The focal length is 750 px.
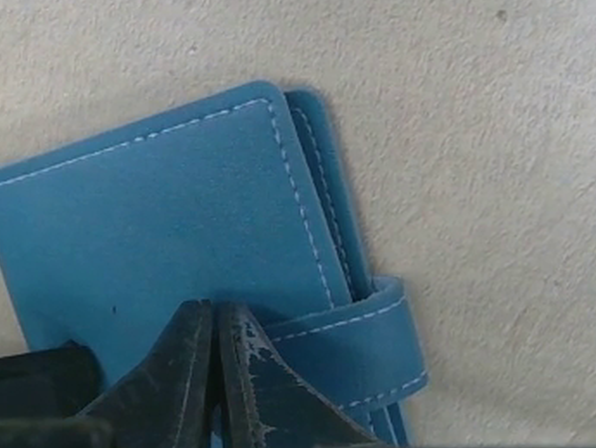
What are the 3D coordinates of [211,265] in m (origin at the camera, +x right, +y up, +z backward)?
(-0.018, -0.009, -0.157)

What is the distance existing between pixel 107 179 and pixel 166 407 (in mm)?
77

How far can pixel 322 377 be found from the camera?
157 millimetres

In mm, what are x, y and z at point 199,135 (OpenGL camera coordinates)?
(-20, 18, -149)

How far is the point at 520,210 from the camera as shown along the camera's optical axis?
150 millimetres

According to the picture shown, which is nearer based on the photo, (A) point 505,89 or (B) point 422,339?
(A) point 505,89

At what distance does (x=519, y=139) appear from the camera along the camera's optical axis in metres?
0.14

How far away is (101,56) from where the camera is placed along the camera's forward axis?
0.16m

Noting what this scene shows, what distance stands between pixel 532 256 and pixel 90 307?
0.306 feet

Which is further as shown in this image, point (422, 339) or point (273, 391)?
point (422, 339)

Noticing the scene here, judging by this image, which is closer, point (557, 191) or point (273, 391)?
point (273, 391)

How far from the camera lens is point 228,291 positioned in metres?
0.16

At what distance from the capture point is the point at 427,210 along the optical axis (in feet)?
0.50

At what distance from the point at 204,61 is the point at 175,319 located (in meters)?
0.06

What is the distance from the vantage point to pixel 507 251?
6.02 inches

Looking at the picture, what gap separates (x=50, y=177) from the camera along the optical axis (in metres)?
0.15

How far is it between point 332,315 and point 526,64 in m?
0.06

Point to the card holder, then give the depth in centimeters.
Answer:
[154,225], 15.6 centimeters
